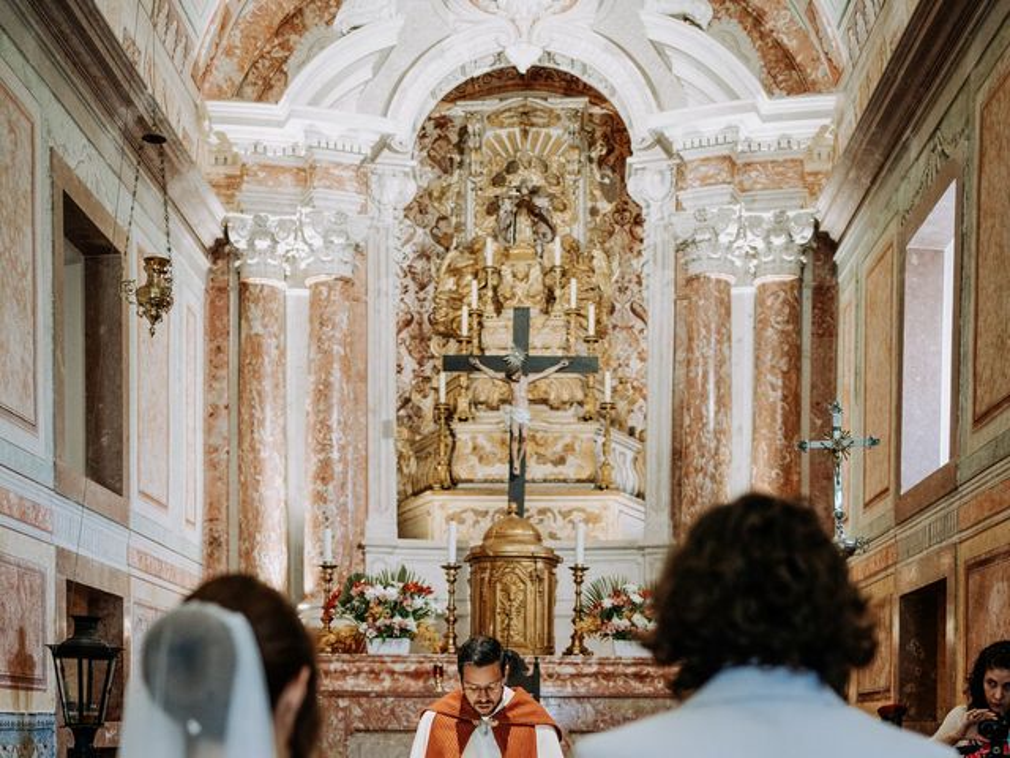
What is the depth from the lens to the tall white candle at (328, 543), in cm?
1203.9
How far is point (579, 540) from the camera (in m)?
11.949
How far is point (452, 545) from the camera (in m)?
11.719
